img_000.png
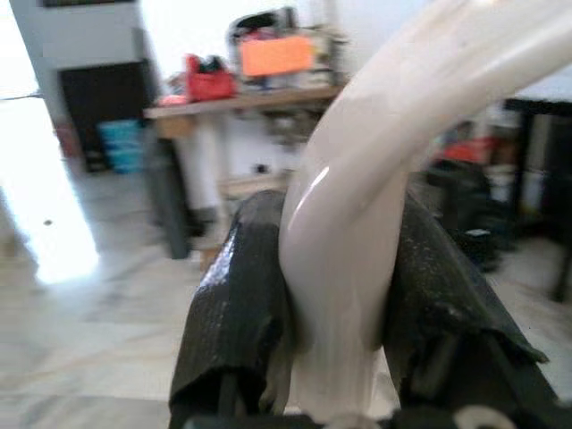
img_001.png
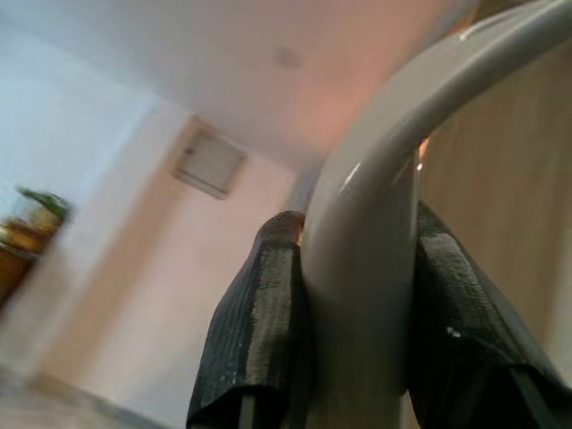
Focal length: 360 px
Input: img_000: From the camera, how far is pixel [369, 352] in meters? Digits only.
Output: 0.074
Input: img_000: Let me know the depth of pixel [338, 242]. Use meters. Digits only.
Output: 0.057
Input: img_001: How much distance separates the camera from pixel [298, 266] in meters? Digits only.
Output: 0.065
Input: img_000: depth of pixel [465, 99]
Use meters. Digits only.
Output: 0.064
